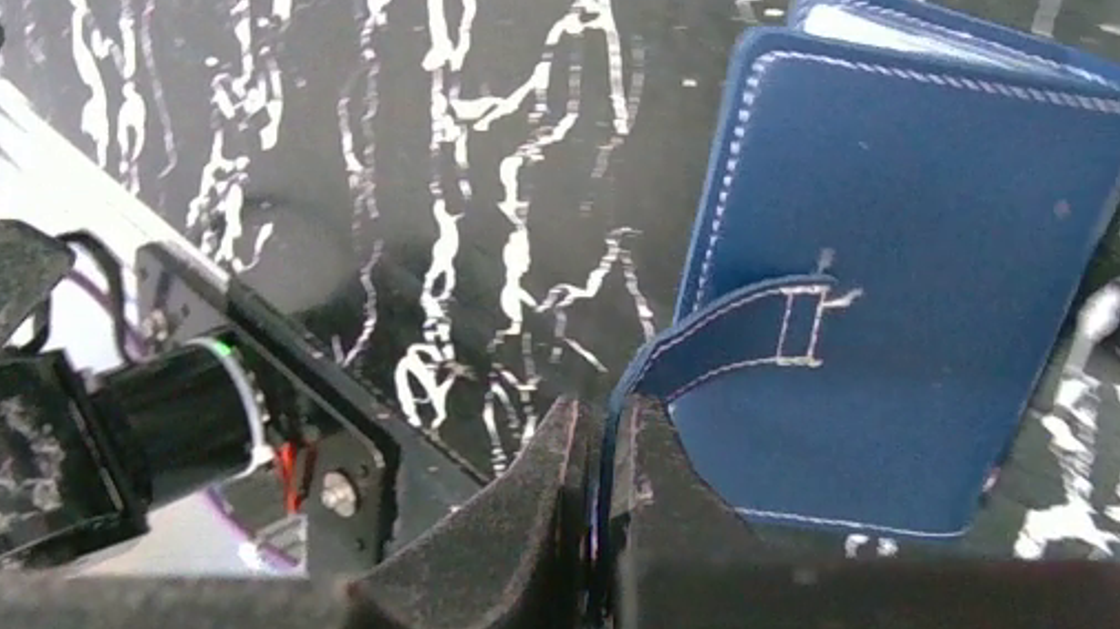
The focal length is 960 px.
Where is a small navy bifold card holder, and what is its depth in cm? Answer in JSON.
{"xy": [932, 142], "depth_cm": 18.2}
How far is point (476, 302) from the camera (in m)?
0.32
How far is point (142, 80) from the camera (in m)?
0.43
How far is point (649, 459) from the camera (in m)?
0.11
